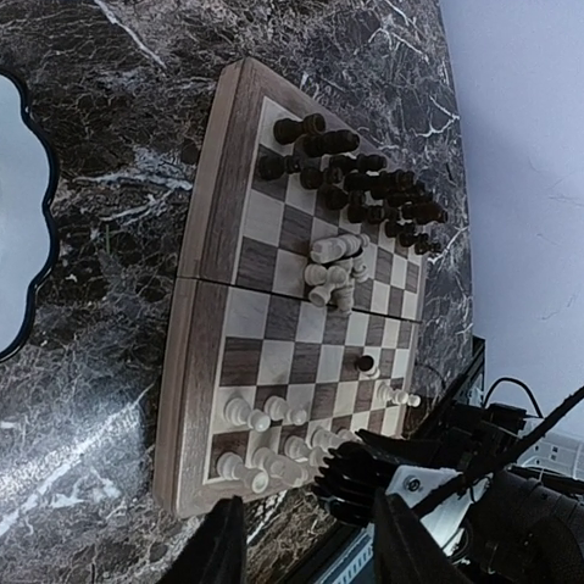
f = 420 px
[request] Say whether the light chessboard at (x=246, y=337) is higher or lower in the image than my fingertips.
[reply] higher
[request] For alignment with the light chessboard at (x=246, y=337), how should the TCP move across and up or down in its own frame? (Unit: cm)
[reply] left: 3.5, down: 3.9
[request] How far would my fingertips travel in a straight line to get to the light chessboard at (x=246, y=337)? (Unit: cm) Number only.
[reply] 16.4
